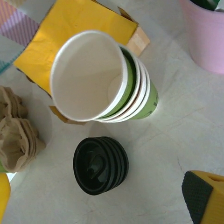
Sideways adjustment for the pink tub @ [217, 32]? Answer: 109 mm to the right
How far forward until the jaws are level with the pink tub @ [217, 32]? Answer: 110 mm
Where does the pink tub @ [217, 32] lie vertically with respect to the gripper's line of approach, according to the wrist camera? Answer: 65 mm up
